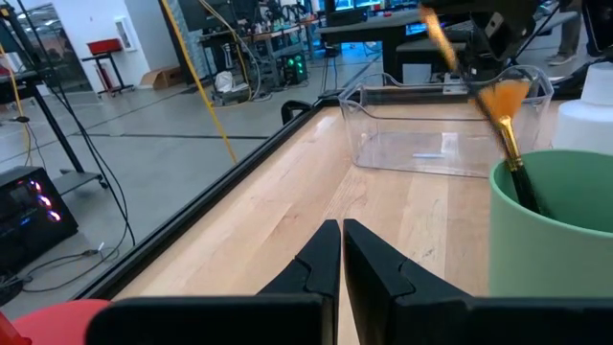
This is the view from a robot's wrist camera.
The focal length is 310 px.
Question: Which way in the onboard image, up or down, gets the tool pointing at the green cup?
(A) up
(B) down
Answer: (B) down

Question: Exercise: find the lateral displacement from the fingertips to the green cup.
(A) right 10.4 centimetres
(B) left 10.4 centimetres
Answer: (A) right 10.4 centimetres

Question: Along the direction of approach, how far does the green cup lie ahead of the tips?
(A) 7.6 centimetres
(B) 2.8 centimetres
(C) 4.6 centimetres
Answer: (B) 2.8 centimetres

